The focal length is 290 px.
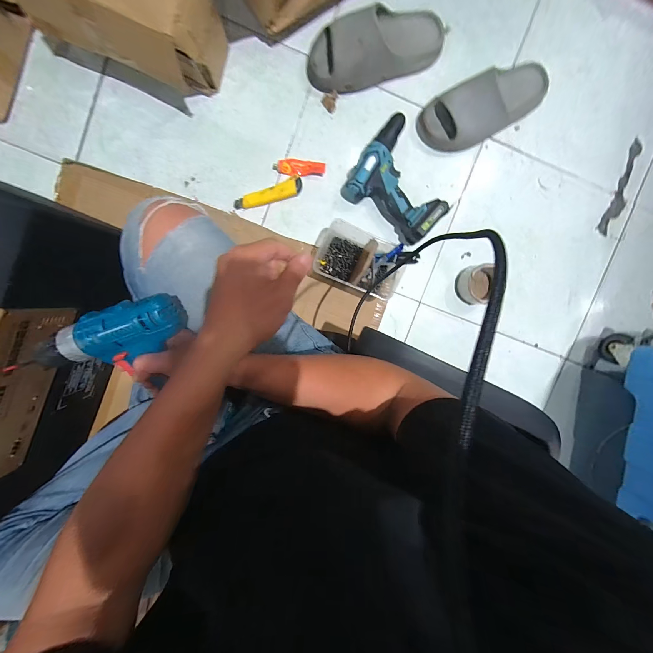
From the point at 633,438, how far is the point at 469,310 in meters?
0.422

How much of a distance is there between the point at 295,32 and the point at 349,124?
223 millimetres

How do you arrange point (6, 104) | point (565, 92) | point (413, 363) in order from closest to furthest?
point (413, 363), point (6, 104), point (565, 92)

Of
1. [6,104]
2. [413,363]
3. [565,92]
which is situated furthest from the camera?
[565,92]

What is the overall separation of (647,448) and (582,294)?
0.350 meters

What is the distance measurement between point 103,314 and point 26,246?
0.477ft

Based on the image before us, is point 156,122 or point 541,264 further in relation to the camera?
point 541,264

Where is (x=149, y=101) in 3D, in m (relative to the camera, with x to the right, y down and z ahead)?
(-0.376, -0.476, 0.606)

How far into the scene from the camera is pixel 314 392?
0.355 m

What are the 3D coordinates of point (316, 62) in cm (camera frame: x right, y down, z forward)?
(-2.1, -55.5, 60.2)

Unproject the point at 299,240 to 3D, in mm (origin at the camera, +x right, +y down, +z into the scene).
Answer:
(-60, -193, 645)

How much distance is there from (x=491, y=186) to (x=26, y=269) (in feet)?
2.861

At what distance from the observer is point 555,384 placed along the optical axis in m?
0.732

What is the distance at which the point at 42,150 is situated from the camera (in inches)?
24.46

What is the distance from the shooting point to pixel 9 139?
0.609 m

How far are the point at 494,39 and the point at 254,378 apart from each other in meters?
0.898

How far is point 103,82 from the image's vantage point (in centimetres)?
59.9

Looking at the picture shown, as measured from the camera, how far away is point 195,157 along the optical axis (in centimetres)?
62.4

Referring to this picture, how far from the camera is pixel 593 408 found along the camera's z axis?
2.351 ft

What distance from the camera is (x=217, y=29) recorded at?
1.802 ft

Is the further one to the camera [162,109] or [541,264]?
[541,264]

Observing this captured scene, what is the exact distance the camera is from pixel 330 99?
61.8 centimetres

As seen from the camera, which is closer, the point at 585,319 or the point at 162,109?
the point at 162,109
